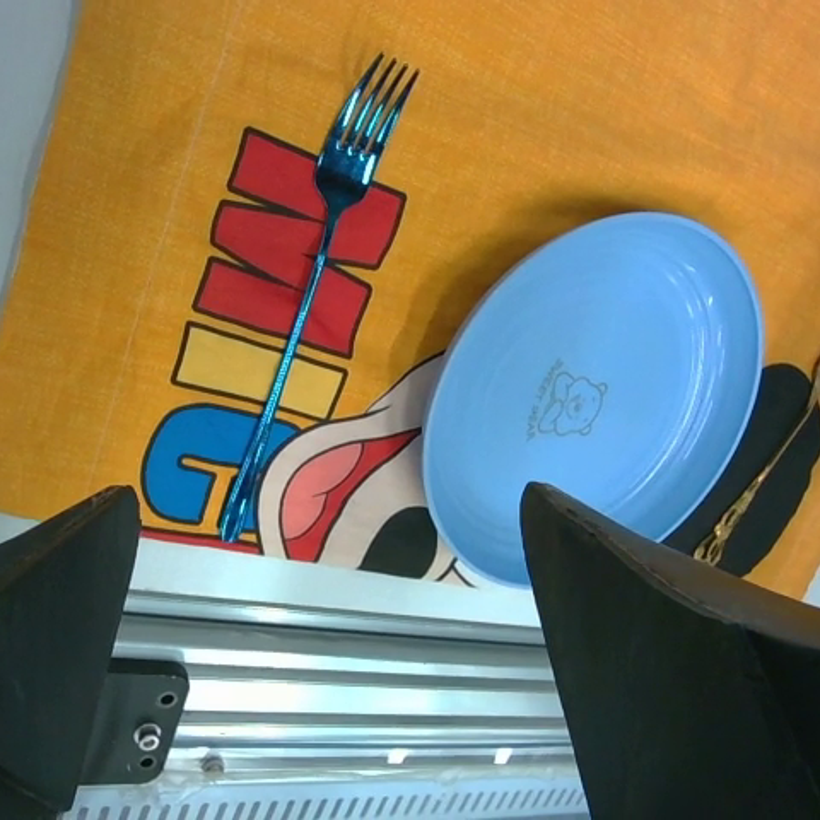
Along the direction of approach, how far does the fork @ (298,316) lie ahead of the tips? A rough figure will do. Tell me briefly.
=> 5 inches along the approach axis.
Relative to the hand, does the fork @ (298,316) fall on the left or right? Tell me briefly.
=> Should be left.
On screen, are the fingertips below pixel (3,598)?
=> No.
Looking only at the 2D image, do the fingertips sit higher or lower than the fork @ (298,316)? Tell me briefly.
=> The fingertips are lower in the 2D image.
